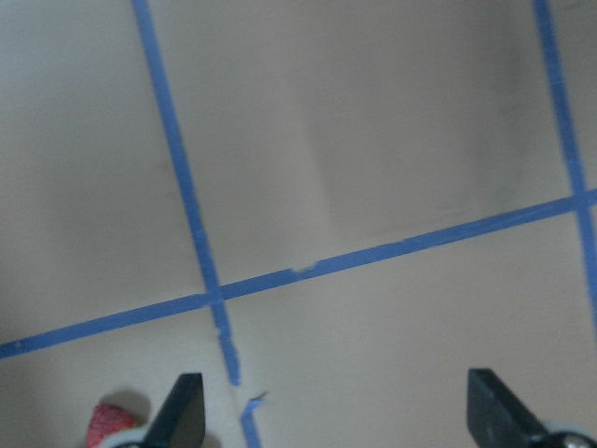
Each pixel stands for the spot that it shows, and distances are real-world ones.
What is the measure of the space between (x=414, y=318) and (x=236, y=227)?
132 mm

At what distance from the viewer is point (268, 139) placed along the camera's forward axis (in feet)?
0.910

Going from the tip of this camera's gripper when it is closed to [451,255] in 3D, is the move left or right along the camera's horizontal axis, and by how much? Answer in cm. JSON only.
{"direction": "right", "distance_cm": 8.6}

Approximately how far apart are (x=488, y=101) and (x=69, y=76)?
26.7 centimetres

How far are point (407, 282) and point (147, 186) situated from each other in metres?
0.180

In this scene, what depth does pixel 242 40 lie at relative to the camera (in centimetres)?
27.2

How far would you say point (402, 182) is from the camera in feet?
0.912

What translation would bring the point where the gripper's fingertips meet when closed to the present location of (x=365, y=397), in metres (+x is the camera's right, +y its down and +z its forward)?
(0.032, 0.057, 0.130)

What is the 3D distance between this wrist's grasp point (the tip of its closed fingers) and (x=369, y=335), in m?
0.132

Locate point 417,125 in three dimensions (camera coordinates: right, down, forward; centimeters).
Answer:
(7.5, -6.4, 27.5)

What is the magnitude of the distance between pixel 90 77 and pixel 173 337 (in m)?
0.178

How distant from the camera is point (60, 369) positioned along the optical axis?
29.3 centimetres

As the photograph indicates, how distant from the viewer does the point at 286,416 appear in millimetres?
292

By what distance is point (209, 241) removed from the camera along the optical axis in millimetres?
284

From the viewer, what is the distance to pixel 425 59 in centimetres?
27.1

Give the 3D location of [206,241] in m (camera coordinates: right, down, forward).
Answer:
(-0.061, 0.010, 0.284)

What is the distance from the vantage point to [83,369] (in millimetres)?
293

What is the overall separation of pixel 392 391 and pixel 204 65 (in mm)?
245

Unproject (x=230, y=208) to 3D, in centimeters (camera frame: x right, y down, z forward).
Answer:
(-4.5, -1.1, 28.2)

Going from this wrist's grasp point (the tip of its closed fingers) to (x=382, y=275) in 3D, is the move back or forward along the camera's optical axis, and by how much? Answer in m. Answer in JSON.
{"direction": "forward", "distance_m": 0.123}

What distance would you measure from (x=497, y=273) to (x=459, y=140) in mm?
90

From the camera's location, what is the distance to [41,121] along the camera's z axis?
0.917 feet
